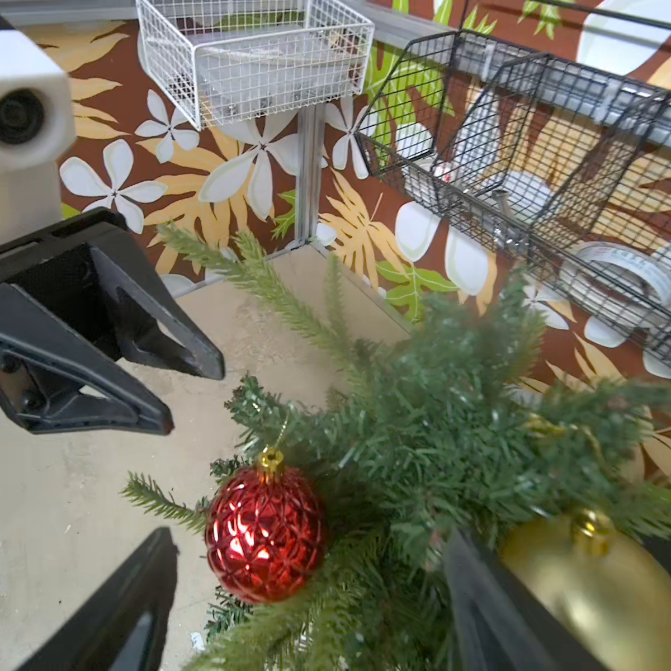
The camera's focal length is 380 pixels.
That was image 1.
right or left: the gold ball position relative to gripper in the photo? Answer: right
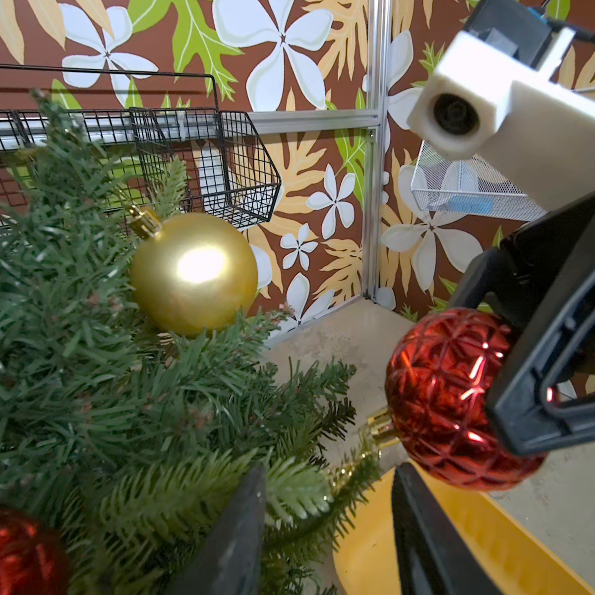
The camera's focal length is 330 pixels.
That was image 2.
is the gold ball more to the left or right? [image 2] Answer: left
